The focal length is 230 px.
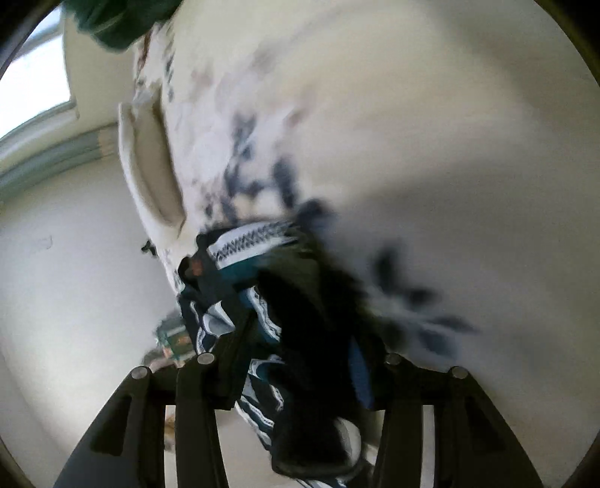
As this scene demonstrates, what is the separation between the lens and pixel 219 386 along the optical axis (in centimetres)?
6.7

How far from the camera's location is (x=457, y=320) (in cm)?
7.9

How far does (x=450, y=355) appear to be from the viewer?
87 millimetres

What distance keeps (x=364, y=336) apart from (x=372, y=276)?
29 millimetres

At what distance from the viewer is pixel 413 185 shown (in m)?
0.075

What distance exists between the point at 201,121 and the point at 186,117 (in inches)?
1.87

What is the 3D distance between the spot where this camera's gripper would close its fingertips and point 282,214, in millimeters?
63

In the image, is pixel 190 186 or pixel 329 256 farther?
pixel 190 186

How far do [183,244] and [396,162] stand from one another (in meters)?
0.389

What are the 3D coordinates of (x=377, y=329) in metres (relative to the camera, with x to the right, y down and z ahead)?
(0.043, 0.044, 0.119)

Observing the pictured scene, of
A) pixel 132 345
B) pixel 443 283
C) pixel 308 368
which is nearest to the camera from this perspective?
pixel 443 283

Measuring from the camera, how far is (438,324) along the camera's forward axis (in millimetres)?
87

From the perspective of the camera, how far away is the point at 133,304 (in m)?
1.740

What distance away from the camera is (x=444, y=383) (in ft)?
0.213

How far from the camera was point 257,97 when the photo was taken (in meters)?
0.116

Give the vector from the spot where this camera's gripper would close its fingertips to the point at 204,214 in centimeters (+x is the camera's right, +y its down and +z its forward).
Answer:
(-11.5, -8.0, 11.7)

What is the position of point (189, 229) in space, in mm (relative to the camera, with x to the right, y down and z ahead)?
(-171, -35, 314)

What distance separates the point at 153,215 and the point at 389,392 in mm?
359

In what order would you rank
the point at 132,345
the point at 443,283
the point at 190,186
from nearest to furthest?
the point at 443,283
the point at 190,186
the point at 132,345

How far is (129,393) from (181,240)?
0.369 m

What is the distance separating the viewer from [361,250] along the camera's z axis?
10.6 centimetres

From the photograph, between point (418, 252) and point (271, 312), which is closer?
point (418, 252)

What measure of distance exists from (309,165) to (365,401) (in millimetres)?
108

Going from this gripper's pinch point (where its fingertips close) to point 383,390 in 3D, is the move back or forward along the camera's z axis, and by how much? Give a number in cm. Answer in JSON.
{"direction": "back", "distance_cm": 6.2}

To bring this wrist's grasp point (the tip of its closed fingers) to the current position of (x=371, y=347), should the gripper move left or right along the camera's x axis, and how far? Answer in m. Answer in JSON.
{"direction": "right", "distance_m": 0.029}

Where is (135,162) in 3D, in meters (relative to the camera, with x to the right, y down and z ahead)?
(-0.272, -0.146, 0.275)
